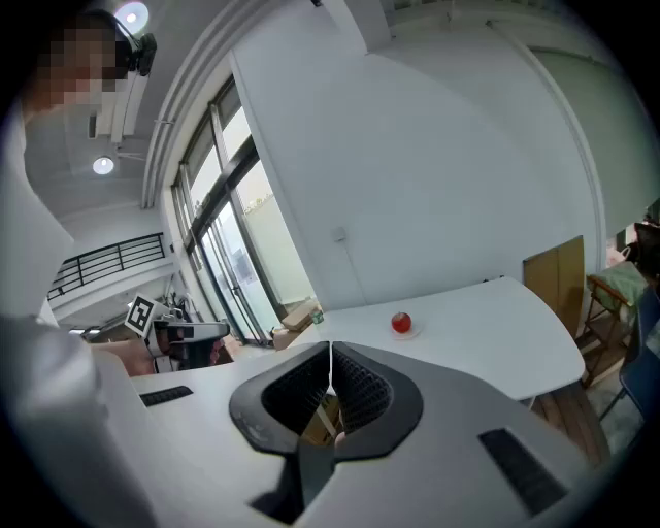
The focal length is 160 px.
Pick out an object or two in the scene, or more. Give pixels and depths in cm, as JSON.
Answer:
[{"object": "apple", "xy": [402, 324], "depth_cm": 53.8}]

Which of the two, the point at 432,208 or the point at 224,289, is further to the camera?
the point at 224,289

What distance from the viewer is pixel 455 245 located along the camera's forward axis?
71.7 cm

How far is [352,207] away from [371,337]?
2.355ft

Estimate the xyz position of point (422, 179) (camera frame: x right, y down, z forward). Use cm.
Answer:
(48.8, -45.4, 71.0)

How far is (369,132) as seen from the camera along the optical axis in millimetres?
745

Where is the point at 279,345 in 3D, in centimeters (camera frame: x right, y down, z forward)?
(-37.1, 58.9, 102.2)

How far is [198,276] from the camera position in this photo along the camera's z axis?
8.920 feet

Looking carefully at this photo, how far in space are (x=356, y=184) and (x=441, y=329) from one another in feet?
2.78

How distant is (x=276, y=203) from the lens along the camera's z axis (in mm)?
1102

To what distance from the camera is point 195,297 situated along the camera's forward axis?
259.4cm

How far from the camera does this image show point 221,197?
1.81m

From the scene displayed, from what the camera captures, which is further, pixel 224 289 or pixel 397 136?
pixel 224 289

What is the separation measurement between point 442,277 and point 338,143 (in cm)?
102.1

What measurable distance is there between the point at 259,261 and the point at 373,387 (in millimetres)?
1909

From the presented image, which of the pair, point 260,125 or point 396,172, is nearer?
point 396,172

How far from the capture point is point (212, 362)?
23.1cm

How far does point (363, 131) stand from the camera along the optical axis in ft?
2.48
